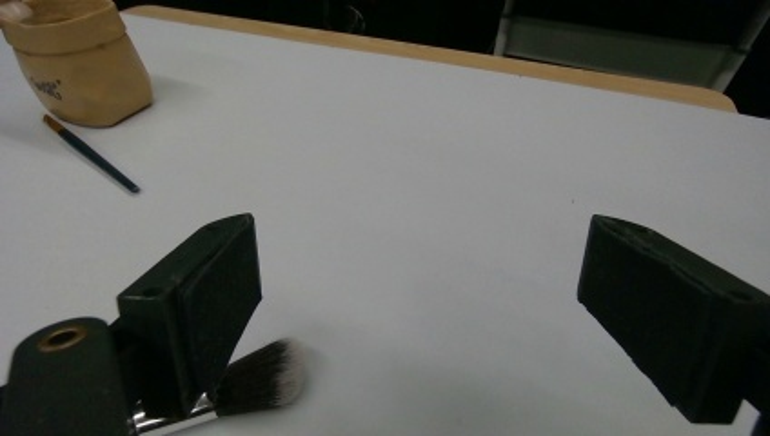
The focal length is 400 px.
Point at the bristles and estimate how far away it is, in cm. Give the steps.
Position in the image: (258, 375)
Opposite edges: (251, 352), (266, 408)
Size in the image = sqrt((266 - 251)^2 + (408 - 352)^2) = 58 px
Real size: about 2.1 cm
Distance from the camera = focal length * real size / size in the image = 400 * 2.1 / 58 = 14.5 cm
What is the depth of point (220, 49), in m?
0.43
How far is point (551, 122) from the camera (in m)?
0.31
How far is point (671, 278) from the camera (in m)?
0.07
